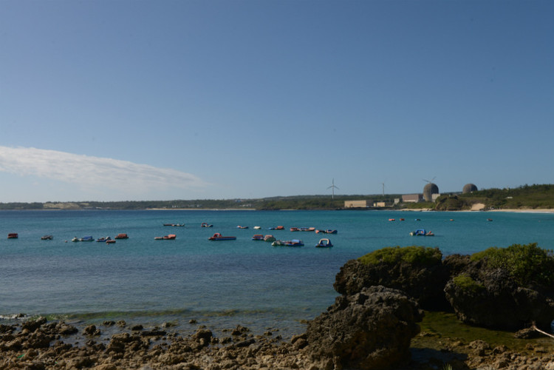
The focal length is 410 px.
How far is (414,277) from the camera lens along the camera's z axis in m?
24.9

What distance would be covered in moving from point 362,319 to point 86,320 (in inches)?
653

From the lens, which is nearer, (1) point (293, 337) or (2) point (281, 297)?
(1) point (293, 337)

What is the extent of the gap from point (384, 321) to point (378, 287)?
2736 millimetres

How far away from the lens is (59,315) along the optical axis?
24.5 metres

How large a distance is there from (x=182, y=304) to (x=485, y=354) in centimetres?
1780

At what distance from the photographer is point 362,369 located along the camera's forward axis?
1495 cm

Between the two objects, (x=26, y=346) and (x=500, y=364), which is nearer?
(x=500, y=364)

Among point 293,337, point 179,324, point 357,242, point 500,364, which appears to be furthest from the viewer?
point 357,242

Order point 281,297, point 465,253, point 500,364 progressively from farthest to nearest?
point 465,253
point 281,297
point 500,364

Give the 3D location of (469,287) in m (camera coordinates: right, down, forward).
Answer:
(9.82, 5.22, 20.92)

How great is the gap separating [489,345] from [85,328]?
19.4m

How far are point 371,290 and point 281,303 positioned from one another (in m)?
9.74

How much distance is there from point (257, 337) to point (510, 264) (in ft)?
45.3

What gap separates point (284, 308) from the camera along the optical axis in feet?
82.0

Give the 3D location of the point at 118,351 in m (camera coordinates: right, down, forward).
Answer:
(-6.89, 7.21, 17.83)

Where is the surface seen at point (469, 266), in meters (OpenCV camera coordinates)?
(11.10, 4.67, 23.64)

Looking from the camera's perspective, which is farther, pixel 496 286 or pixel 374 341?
pixel 496 286

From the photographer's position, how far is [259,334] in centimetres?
2036

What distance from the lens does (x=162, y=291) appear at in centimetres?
3100

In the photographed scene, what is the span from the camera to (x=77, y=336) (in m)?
20.5

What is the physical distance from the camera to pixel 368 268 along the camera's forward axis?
87.0 feet

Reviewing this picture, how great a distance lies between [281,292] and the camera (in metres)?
29.4
